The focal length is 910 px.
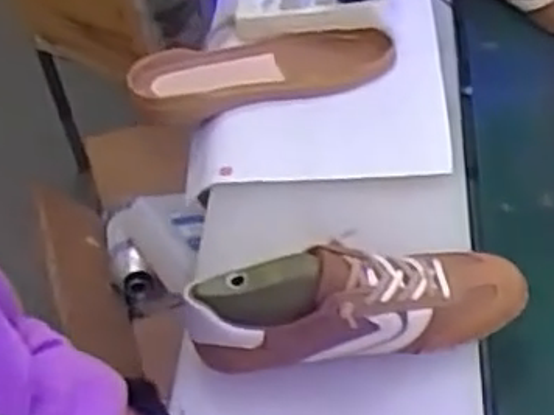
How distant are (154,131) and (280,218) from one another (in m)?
1.008

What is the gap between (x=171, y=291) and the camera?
1.499 m

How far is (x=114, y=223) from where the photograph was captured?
158.7 cm

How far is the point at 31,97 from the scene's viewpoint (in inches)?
77.82

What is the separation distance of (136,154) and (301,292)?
1.242 metres

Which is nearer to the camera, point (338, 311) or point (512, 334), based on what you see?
point (338, 311)

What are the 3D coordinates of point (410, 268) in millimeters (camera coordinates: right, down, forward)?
(105, 48, 715)

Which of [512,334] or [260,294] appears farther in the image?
[512,334]

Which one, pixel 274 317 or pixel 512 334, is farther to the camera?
pixel 512 334

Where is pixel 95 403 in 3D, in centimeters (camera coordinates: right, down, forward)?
(-8.7, 9.6, 45.6)

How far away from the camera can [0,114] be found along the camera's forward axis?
201.0 cm

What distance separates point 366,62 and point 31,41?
3.715 feet

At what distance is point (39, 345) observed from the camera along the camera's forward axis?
0.443 metres

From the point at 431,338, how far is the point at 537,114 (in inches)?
15.50

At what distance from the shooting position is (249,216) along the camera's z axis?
886mm

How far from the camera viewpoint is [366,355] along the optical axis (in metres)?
0.715

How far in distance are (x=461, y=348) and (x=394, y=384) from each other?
6.4 centimetres

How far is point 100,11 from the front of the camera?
5.625 ft

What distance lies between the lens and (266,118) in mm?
961

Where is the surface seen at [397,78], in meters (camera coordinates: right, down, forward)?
(0.129, -0.138, 0.974)

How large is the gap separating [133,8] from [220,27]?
63.8 centimetres
